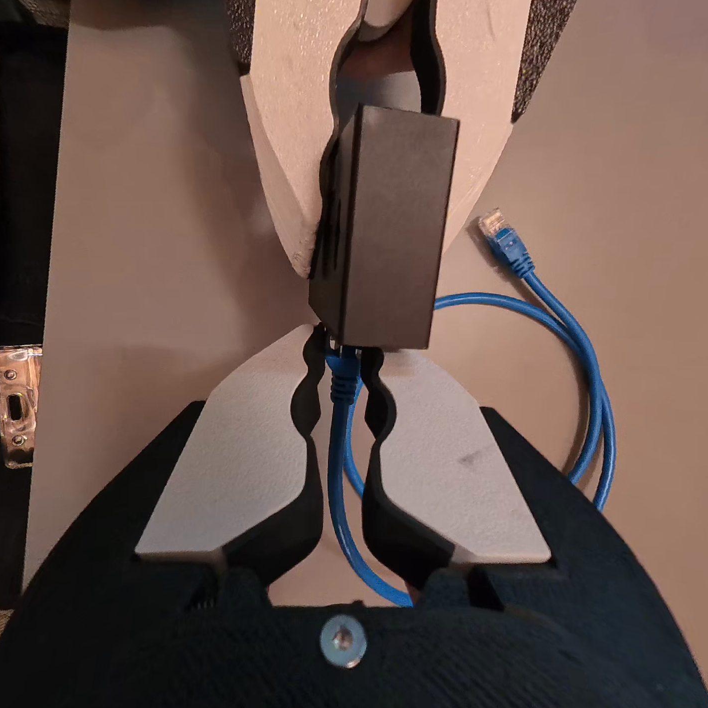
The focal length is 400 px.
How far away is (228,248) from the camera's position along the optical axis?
0.217 metres

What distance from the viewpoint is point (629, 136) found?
23.8 cm

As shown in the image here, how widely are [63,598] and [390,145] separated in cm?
10.0

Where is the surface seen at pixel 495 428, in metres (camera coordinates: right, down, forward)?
(0.031, 0.016, 0.089)

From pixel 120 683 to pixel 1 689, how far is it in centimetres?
1.6

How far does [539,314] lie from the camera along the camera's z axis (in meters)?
0.232

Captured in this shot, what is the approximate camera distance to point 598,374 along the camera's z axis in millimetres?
234

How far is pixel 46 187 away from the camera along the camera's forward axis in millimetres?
228

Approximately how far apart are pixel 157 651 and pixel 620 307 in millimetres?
275

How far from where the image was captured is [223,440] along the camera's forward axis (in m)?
0.083

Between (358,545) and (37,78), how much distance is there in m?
0.323

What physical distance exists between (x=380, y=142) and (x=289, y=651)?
9.3cm

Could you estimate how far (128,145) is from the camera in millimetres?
209

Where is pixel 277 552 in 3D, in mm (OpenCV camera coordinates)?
(-13, 35, 69)

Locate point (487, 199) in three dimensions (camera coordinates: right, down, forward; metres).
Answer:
(0.075, -0.087, 0.231)

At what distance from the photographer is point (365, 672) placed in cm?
4.7

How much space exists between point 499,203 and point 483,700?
0.770 feet

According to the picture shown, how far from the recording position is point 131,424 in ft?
0.713
